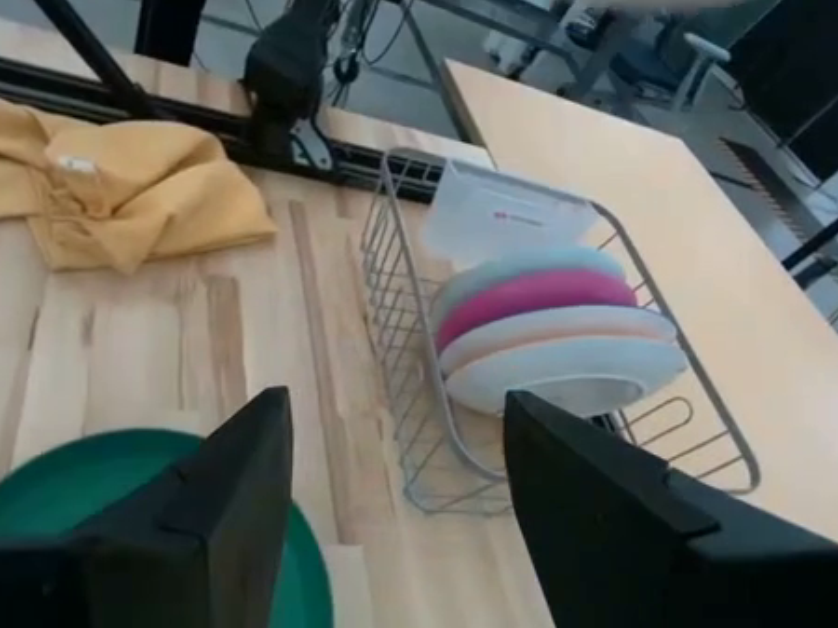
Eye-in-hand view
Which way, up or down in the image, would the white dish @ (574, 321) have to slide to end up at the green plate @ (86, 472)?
Down
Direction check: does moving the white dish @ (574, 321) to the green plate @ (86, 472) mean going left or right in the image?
Left
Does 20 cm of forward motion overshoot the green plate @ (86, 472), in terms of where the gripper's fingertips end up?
Nope
